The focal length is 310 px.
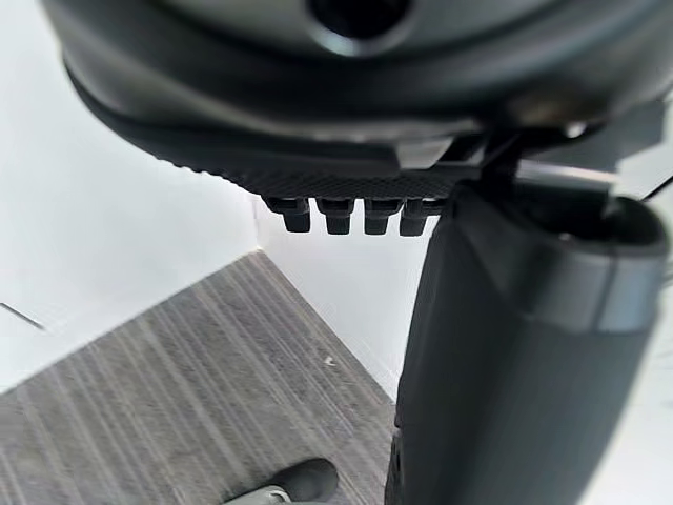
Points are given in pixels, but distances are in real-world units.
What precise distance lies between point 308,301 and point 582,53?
670 mm

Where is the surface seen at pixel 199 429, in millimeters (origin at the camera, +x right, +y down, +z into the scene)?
(-265, 282, 550)

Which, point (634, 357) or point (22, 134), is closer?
point (634, 357)

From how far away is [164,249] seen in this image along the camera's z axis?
0.548 m

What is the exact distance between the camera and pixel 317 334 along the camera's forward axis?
0.668 meters

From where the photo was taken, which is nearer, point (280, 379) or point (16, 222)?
point (16, 222)

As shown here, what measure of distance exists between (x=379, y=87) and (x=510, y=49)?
0.018m

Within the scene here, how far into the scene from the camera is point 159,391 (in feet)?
1.854

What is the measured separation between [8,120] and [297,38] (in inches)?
16.17

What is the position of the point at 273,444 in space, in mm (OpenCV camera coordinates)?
(-138, 313, 561)

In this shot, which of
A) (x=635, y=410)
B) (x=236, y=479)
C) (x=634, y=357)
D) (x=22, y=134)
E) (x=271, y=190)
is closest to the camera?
(x=634, y=357)

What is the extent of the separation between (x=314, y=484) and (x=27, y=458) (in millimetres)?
461

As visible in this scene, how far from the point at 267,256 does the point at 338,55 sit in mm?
716

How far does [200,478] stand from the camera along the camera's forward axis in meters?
0.519

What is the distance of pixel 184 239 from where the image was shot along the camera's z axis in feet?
1.854

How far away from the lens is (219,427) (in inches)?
21.95

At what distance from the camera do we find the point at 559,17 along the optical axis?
0.126ft

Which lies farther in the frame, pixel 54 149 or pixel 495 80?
pixel 54 149

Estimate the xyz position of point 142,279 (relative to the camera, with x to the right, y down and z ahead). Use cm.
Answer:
(-37.3, 2.0, 56.3)

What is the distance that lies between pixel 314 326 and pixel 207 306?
226 millimetres

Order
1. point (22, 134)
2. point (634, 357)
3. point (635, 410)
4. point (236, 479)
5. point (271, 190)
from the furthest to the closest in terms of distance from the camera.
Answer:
1. point (236, 479)
2. point (22, 134)
3. point (635, 410)
4. point (271, 190)
5. point (634, 357)

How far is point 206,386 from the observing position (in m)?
0.584

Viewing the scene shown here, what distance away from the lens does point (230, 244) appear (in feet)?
2.196
